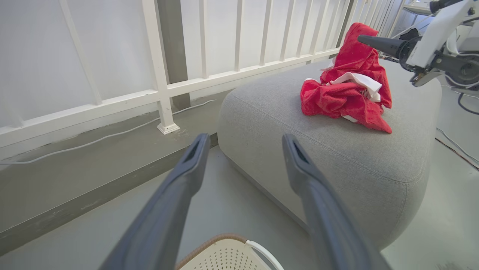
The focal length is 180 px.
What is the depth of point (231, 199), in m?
0.610
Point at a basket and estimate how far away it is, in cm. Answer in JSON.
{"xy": [226, 253], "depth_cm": 40.4}
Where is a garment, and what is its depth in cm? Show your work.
Location: (335, 100)
Opposite edges: (345, 117), (365, 25)
Apparent size = √((365 - 345)² + (117 - 25)²) = 94 px
True size ≈ 20.2 cm
Depth = focal length · true size / apparent size = 180 · 20.2 / 94 = 38.7 cm
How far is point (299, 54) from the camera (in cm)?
130.6
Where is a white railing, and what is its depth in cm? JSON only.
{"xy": [163, 92], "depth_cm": 67.9}
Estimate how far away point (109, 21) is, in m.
0.650
